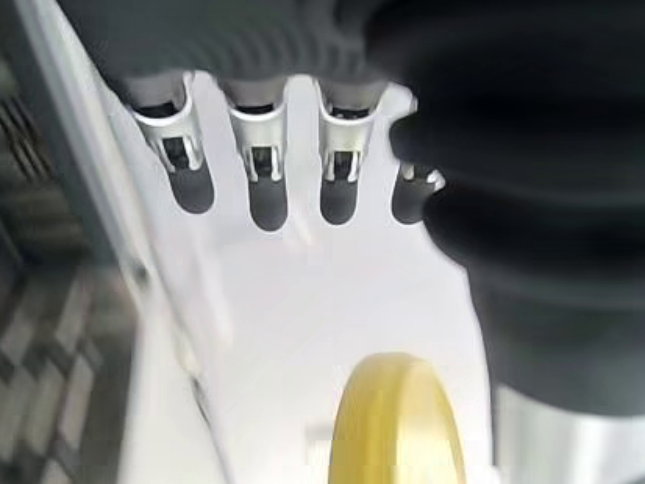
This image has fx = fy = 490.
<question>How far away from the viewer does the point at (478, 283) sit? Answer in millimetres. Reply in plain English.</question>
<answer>In this image, the depth of the point at (478, 283) is roughly 62 millimetres.</answer>
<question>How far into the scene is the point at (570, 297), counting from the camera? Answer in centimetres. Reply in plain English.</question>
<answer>In camera coordinates, the point at (570, 297) has a depth of 5.1 centimetres.</answer>
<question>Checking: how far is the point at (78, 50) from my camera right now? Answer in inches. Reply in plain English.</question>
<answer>The distance from the camera to the point at (78, 50) is 17.7 inches.</answer>
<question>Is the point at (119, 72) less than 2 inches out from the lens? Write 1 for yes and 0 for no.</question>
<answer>0</answer>
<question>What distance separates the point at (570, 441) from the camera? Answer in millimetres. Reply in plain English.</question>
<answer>The point at (570, 441) sits 59 millimetres from the camera.</answer>
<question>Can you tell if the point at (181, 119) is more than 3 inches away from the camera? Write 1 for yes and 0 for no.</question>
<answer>1</answer>
